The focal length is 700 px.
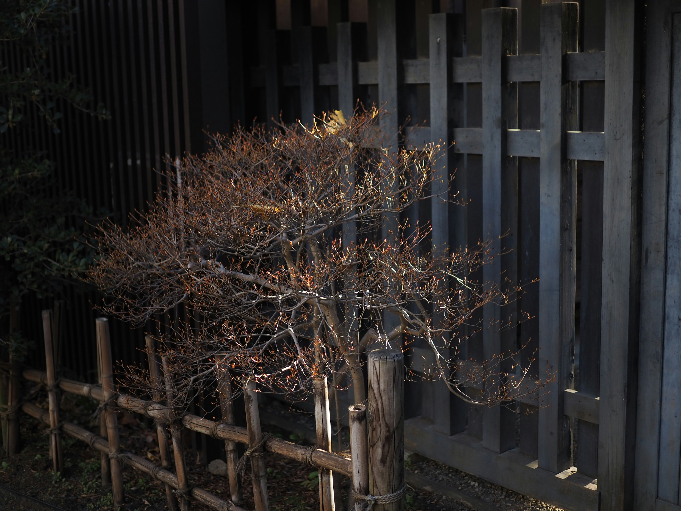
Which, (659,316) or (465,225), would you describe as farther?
(465,225)

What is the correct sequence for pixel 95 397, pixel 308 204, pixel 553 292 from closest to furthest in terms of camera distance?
pixel 308 204 → pixel 553 292 → pixel 95 397

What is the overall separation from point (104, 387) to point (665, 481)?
11.2ft

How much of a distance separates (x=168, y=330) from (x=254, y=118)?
1680 mm

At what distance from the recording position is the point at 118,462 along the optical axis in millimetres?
4609

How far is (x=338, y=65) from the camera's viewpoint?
16.5 ft

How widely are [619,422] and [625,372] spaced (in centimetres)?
29

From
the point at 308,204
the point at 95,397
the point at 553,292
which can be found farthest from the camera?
the point at 95,397

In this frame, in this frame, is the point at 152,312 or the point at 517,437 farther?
the point at 517,437

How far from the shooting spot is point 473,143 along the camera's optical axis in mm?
4355

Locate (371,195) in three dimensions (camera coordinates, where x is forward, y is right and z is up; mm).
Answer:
(3654, 163, 312)

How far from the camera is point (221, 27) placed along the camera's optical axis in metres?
4.88

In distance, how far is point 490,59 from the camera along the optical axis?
4094 millimetres

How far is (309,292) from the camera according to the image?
3260 mm

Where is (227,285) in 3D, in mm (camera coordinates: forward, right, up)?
(3648, -588, -158)

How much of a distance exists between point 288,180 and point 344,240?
65 centimetres

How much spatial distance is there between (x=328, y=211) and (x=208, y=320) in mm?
1649

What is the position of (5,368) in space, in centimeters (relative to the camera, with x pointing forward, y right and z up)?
(536, -256, -86)

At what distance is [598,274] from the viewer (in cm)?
388

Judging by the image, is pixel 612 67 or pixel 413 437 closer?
pixel 612 67

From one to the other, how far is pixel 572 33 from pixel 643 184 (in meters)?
0.91

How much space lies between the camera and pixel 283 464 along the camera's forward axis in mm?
5070

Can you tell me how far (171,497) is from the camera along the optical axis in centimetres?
439
